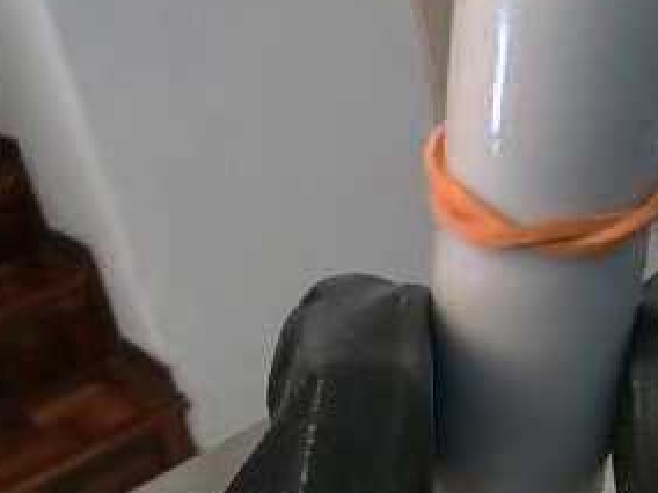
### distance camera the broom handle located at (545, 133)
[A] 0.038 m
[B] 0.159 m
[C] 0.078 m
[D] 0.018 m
C

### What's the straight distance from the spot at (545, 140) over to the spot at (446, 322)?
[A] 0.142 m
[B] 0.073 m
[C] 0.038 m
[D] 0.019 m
D

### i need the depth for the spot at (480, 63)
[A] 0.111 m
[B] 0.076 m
B

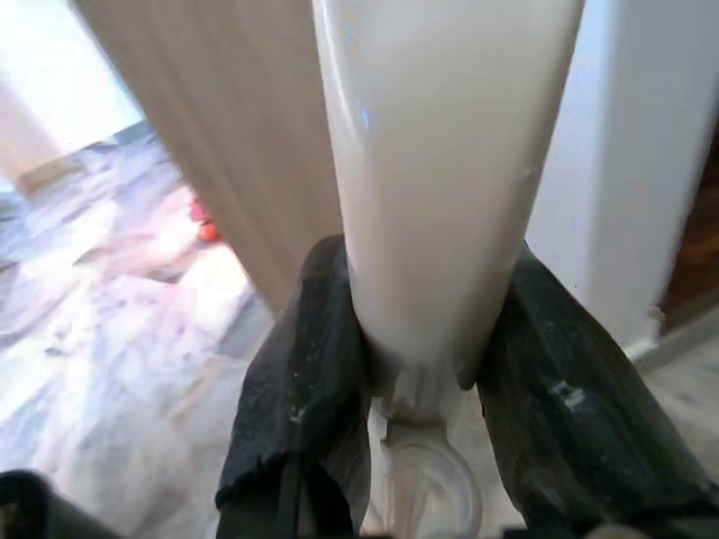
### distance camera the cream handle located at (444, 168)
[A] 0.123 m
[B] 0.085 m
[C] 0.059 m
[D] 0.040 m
B

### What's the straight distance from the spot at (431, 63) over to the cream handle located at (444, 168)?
0.018 m.

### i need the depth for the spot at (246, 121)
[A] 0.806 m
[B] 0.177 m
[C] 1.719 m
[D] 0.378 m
A

